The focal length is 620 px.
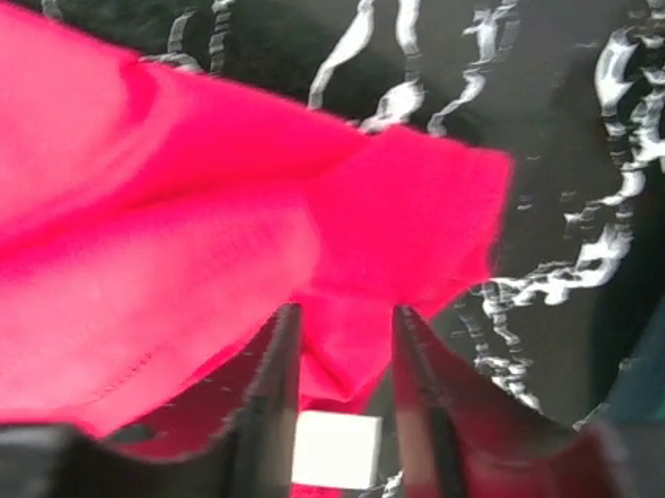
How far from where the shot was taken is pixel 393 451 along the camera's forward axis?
0.253m

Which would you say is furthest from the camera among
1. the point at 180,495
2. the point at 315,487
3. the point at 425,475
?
the point at 315,487

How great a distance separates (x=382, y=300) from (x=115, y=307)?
8.5 cm

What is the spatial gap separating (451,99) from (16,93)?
147 mm

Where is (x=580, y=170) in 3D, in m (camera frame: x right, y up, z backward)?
(0.099, 0.031, -0.242)

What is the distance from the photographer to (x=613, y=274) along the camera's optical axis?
0.834 feet

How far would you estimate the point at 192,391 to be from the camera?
9.4cm

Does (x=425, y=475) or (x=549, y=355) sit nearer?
(x=425, y=475)

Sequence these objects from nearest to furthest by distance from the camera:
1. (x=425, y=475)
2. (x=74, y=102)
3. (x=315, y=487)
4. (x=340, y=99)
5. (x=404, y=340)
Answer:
(x=425, y=475) → (x=404, y=340) → (x=74, y=102) → (x=340, y=99) → (x=315, y=487)

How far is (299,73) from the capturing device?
21.5cm

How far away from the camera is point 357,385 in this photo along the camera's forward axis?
0.217 meters

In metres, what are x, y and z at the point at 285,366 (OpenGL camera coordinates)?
(-0.008, -0.021, -0.108)

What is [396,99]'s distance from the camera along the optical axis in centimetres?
22.3

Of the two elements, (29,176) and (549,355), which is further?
(549,355)

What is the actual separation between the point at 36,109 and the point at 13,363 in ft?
0.261

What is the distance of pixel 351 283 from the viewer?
7.93 inches

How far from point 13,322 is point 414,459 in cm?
14.5

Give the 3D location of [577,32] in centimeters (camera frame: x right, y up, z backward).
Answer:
(9.4, 8.3, -23.0)

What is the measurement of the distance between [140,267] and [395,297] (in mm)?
81

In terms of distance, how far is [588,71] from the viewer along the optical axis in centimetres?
23.4

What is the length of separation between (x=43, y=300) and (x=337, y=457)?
0.376 feet

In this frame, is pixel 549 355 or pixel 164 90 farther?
pixel 549 355

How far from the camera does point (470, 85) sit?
0.745 ft
